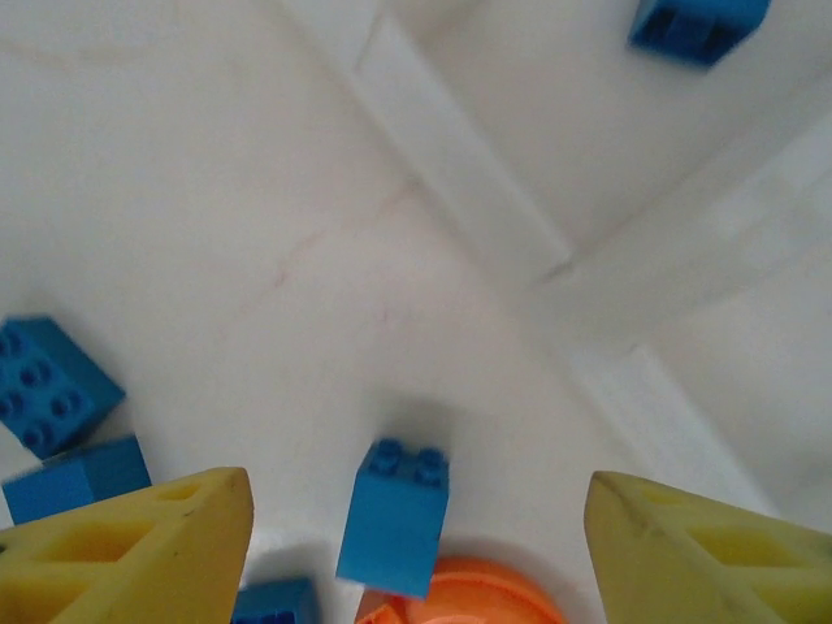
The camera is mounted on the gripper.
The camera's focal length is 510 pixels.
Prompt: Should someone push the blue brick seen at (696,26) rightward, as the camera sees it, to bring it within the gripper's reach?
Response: No.

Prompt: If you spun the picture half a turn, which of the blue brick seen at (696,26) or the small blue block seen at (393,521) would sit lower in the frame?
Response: The blue brick.

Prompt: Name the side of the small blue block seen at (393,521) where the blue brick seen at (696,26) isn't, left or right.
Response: Left.

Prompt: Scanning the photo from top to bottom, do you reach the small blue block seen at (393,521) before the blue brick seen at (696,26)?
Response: No.

